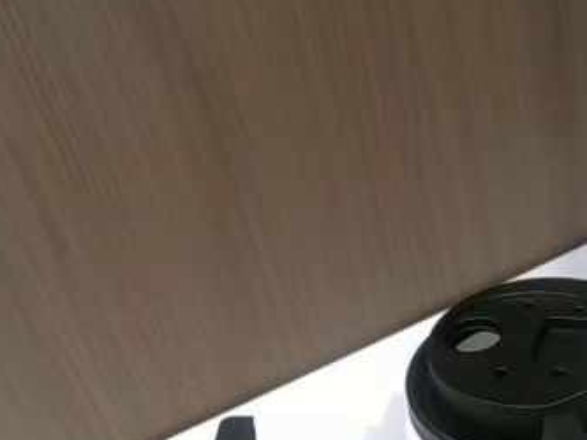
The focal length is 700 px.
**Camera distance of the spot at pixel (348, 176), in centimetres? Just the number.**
37.6

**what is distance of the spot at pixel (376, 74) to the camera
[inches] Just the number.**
14.3

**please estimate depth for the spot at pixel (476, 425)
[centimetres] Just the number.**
19.8

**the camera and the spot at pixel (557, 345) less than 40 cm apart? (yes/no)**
Yes.

